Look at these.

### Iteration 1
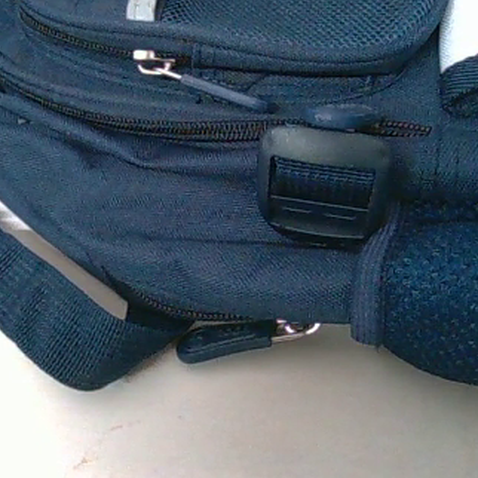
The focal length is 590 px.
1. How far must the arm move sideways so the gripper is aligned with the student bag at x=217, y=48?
3 mm right
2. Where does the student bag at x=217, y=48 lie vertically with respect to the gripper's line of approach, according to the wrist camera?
28 mm up

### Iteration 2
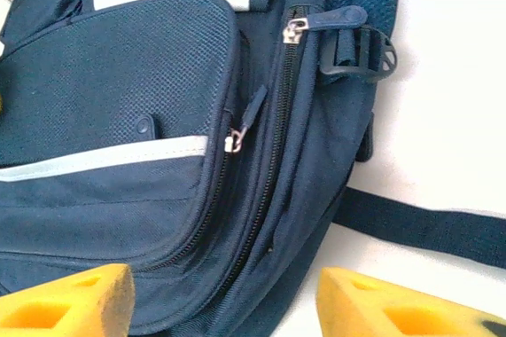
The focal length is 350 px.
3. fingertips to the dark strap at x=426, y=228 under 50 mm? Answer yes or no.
no
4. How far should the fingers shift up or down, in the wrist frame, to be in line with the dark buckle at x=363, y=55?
39 mm up
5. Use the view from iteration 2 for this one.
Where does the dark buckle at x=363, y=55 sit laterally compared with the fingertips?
70 mm right
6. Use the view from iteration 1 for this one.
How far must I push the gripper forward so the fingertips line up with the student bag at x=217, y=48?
111 mm
